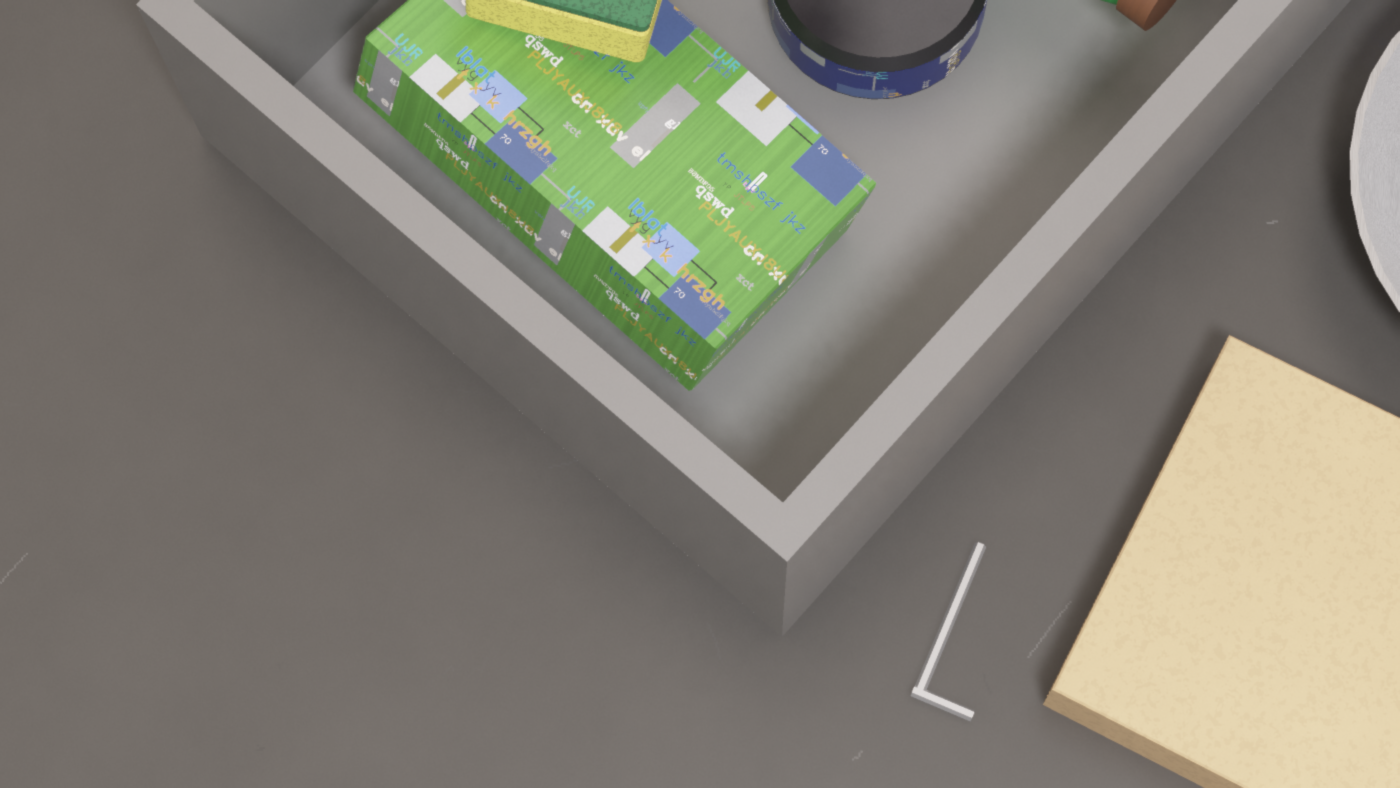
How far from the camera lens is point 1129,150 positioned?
3.083ft

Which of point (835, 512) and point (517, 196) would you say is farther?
point (517, 196)

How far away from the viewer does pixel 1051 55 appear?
3.533 feet

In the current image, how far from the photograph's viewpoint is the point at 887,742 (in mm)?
1003

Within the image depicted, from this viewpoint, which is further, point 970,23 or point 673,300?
point 970,23

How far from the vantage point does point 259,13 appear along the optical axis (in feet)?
3.31

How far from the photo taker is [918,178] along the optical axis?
3.487 ft

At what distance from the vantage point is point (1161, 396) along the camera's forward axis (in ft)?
3.41

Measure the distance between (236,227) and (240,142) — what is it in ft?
0.16

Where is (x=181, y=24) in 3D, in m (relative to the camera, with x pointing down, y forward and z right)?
(-0.128, 0.958, -0.180)

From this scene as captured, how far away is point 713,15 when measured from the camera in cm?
108.4

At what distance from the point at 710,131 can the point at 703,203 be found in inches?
1.17

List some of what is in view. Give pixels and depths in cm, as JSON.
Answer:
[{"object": "box", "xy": [623, 168], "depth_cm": 99.7}]

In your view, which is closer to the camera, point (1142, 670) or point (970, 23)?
point (1142, 670)

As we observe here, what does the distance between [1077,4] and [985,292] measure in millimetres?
204

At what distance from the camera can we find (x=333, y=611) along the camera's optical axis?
102.0 cm

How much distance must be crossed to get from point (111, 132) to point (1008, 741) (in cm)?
41.7

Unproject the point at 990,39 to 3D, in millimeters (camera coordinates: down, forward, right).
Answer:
(-138, 1079, 113)
